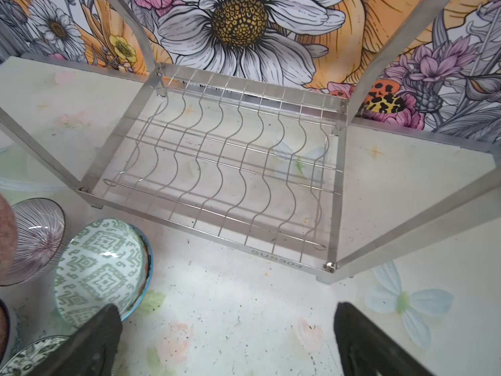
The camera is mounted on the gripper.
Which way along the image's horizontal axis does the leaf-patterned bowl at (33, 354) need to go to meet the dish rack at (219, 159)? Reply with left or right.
right
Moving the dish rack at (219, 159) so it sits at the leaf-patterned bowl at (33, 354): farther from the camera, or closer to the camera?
closer
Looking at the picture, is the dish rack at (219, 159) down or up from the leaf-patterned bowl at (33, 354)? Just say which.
up
